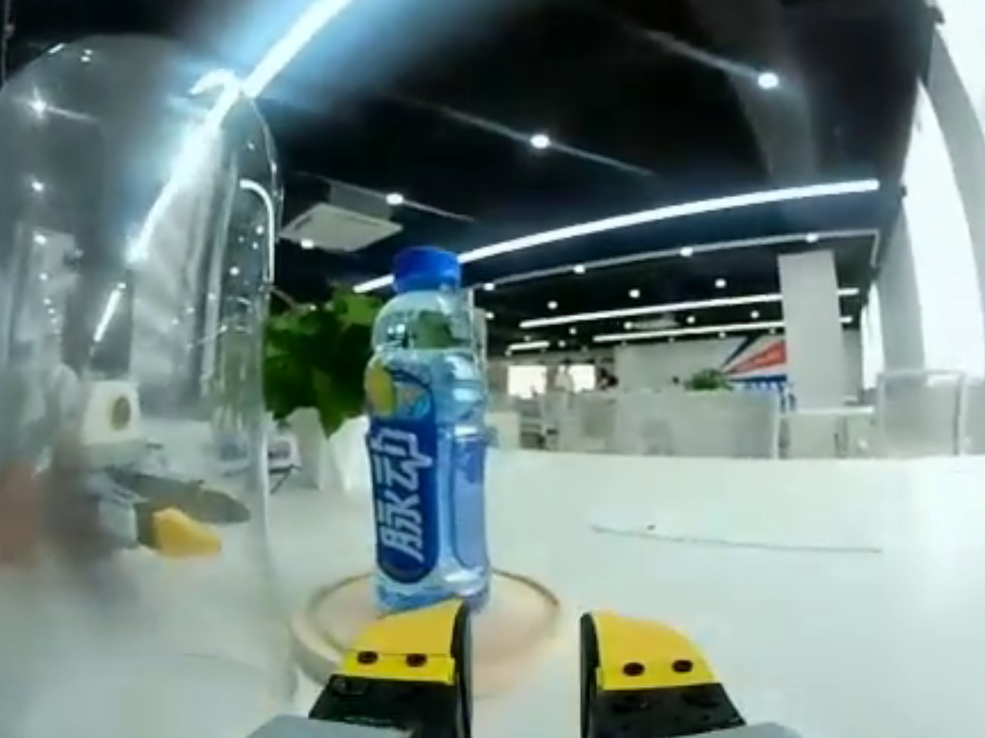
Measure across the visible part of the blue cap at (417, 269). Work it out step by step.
True size ≈ 3.8 cm
Opposite edges: (394, 269), (460, 269)
Apparent size = 460 − 394 = 66 px
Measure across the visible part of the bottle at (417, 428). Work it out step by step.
True size ≈ 6.3 cm
Opposite edges: (368, 430), (485, 427)
Apparent size = √((485 − 368)² + (430 − 427)²) = 117 px
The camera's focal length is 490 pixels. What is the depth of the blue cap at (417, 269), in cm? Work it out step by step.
Distance from the camera = focal length × true size ÷ apparent size = 490 × 3.8 ÷ 66 = 28.2 cm
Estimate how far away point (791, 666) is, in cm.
18.3
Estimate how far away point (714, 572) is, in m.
0.337
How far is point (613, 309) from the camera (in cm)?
505.9
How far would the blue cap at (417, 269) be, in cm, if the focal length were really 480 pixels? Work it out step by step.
Distance from the camera = focal length × true size ÷ apparent size = 480 × 3.8 ÷ 66 = 27.6 cm
